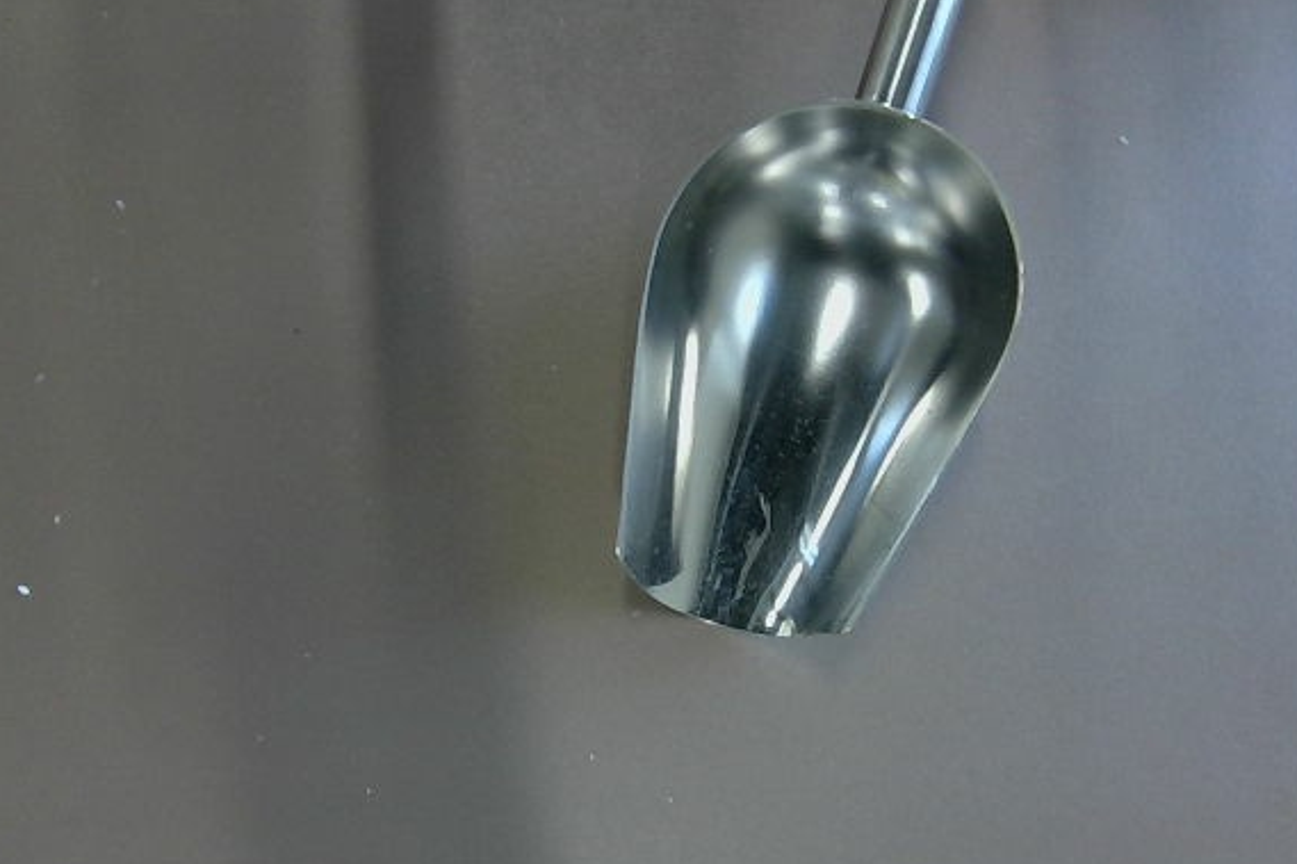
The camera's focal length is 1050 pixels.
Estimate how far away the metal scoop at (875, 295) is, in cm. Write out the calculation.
Real span ≈ 9.5 cm
Edge pixels: (666, 221), (1006, 342)
Apparent span = √((1006 - 666)² + (342 - 221)²) = 361 px
Depth = focal length · real span / apparent span = 1050 · 9.5 / 361 = 27.6 cm
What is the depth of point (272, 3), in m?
0.318
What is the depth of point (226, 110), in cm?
31.8
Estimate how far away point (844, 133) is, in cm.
27.8
